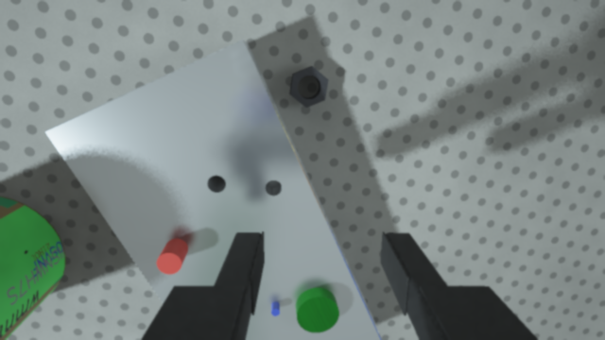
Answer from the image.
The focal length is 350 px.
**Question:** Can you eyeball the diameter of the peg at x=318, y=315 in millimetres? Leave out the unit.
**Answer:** 24

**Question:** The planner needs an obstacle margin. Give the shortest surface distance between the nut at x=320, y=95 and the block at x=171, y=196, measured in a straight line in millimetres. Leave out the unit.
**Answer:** 10

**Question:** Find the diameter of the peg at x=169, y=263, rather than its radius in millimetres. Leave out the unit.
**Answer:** 12

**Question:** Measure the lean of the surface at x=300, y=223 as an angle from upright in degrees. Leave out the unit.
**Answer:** 90

